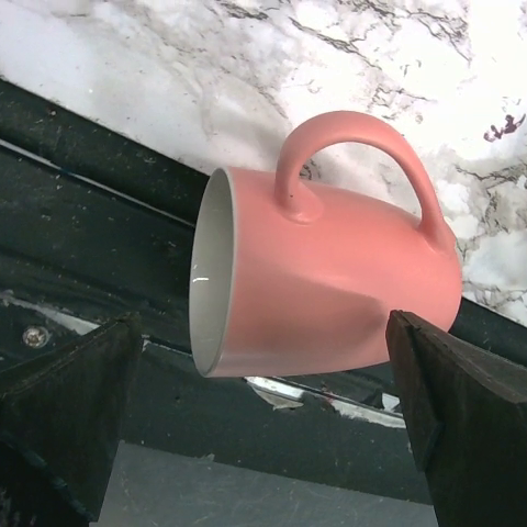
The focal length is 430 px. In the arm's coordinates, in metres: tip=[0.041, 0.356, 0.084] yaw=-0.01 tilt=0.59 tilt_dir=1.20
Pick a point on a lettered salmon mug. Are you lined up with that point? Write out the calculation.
Lettered salmon mug: at (305, 264)
Where the gripper would land: (266, 323)
Offset right in the picture ≈ 0.012 m
Offset up in the picture ≈ 0.022 m
Picture right, in the arm's axes = (cos(yaw), sin(yaw)) = (cos(-0.01), sin(-0.01)) = (1.000, -0.010)
Picture up, in the arm's axes = (-sin(yaw), cos(yaw)) = (0.010, 1.000)
Move = offset right × picture right + offset up × picture up = 0.012 × (1.000, -0.010) + 0.022 × (0.010, 1.000) = (0.012, 0.022) m
Goal = tip + move = (0.041, 0.356) + (0.012, 0.022) = (0.053, 0.378) m
Length of the move = √(0.012² + 0.022²) = 0.025 m
Lined up (within 0.02 m)? 0.025 ≥ 0.02, so no
